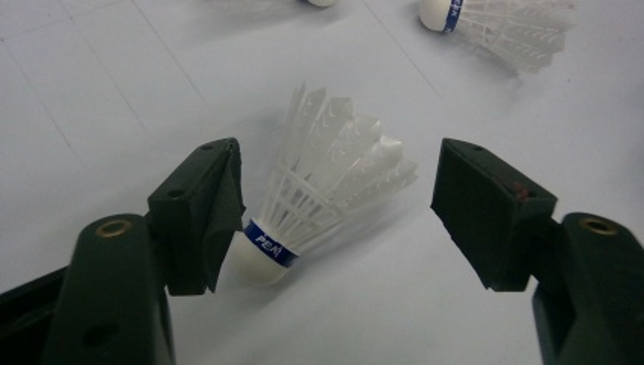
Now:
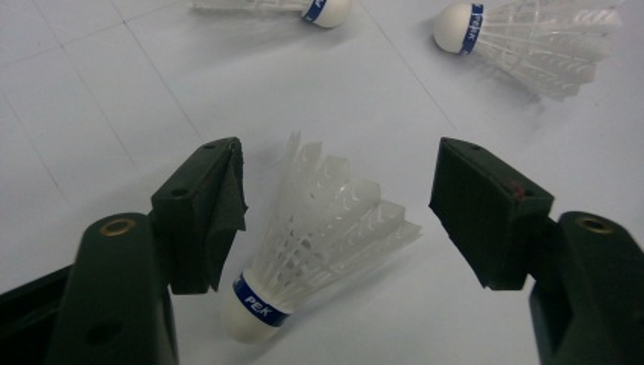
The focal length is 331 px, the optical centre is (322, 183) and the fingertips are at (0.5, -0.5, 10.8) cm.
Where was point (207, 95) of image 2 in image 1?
[211, 65]
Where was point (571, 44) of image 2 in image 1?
[543, 16]
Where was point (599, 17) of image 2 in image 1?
out of view
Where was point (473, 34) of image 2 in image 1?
[455, 11]
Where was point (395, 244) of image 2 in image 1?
[394, 181]
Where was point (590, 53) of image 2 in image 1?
[559, 24]
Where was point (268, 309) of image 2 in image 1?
[278, 247]
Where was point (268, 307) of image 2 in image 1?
[278, 246]
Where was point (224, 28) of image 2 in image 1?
[225, 5]
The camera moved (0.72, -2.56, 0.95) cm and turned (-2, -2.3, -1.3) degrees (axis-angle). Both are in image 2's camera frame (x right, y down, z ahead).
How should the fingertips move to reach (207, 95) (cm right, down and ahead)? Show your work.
Same point in image 1: (211, 65)
Lens distortion: small
Corrected for the turn = (211, 65) rotated by (2, 2.3, 1.3) degrees = (227, 51)
Disparity in y = 51 - 95 = -44 px
Pixels from centre = 51 - 183 = -132 px
Depth = (focal length × move down - pixels from centre × move ahead) / disparity = (331 × (-2.56) - (-132) × 0.95) / (-44) = (-847.36 - (-125.4)) / (-44) = -721.96 / (-44) = 16.4 cm
Right of the camera = (x - centre x) × depth / focal length = (207 - 322) × 16.4 / 331 = -5.7 cm
Down from the camera = (y - centre y) × depth / focal length = (95 - 183) × 16.4 / 331 = -4.4 cm
Offset = (right, down, depth) - fingertips = (-5.7, -4.4, 16.4) - (0.5, -0.5, 10.8) = (-6.2, -3.9, 5.6) cm
Between the fingers? no
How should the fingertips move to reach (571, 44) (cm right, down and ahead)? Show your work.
Same point in image 1: (543, 16)
Lens distortion: small
Corrected for the turn = (543, 16) rotated by (2, 2.3, 1.3) degrees = (571, 2)
Disparity in y = 2 - 44 = -42 px
Pixels from centre = 2 - 183 = -181 px
Depth = (focal length × move down - pixels from centre × move ahead) / disparity = (331 × (-2.56) - (-181) × 0.95) / (-42) = (-847.36 - (-171.95)) / (-42) = -675.41 / (-42) = 16.1 cm
Right of the camera ≈ 12.3 cm
Down from the camera ≈ -6.8 cm
Offset = (right, down, depth) - fingertips = (12.3, -6.8, 16.1) - (0.5, -0.5, 10.8) = (11.8, -6.3, 5.3) cm
Between the fingers? no
